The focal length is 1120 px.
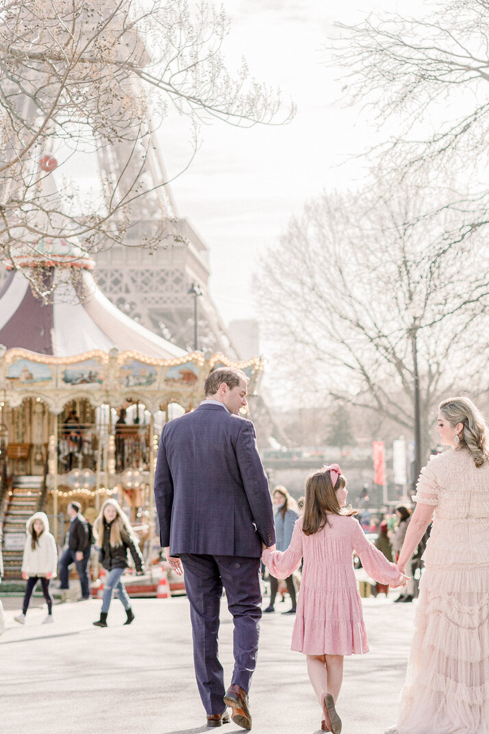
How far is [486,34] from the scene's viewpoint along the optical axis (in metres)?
12.8

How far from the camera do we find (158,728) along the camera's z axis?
601cm

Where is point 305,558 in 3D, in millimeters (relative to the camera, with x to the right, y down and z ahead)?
(336, 1050, 6138)

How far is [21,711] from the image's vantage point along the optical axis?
270 inches

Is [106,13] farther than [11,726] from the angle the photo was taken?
Yes

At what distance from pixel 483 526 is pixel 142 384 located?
55.9ft

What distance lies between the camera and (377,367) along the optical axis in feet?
46.0

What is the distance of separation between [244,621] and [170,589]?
12918 millimetres

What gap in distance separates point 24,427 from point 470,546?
20.8 meters

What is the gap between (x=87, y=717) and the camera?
6505 mm

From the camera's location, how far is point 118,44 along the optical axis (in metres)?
10.7

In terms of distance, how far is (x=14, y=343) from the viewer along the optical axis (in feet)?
75.6

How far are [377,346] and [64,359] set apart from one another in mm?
7929

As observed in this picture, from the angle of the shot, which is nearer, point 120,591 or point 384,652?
point 384,652

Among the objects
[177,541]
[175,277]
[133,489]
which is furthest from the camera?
[175,277]

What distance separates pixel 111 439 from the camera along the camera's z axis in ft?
76.7

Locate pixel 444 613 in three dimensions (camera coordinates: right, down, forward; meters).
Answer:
(1.05, 1.29, 5.84)

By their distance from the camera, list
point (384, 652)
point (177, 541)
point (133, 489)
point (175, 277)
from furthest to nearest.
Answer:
point (175, 277)
point (133, 489)
point (384, 652)
point (177, 541)

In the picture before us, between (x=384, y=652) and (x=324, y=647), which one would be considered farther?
(x=384, y=652)

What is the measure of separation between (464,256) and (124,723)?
8334 millimetres

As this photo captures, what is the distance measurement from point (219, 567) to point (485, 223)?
7977 millimetres

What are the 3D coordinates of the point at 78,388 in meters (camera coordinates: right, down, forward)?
(-3.35, 0.43, 22.66)

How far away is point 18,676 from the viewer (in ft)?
28.6
